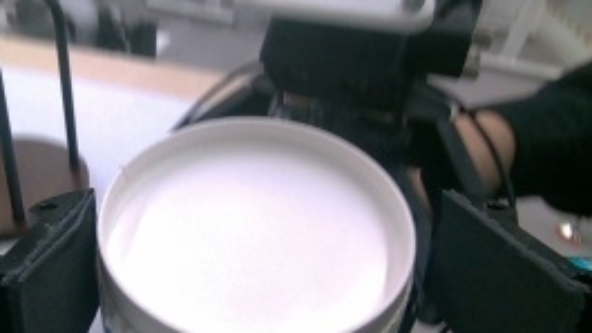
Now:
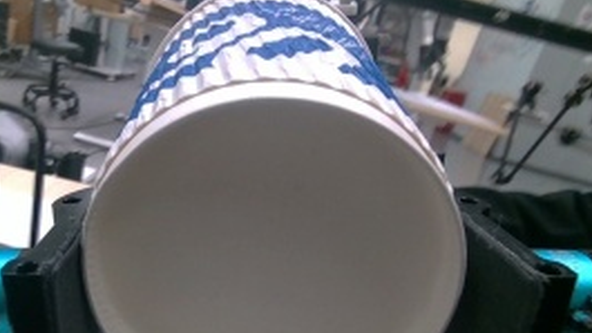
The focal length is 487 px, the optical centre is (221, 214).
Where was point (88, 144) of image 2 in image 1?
[159, 12]
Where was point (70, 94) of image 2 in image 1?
out of view
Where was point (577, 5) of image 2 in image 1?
out of view
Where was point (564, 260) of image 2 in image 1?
on the gripper
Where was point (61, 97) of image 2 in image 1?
out of view
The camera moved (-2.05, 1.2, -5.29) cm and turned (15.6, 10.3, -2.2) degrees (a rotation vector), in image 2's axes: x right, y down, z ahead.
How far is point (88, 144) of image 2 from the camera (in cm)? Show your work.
Same point in image 1: (159, 12)
Lens distortion: small
Without the rotation = (159, 12) rotated by (-15.6, -10.3, 2.2) degrees = (80, 147)
Disparity in x = 80 - 88 = -8 px, too small to triangulate
Depth ~ 281.7 cm
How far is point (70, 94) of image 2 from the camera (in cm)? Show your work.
Same point in image 1: out of view, so can't triangulate
Depth ~ 322.4 cm
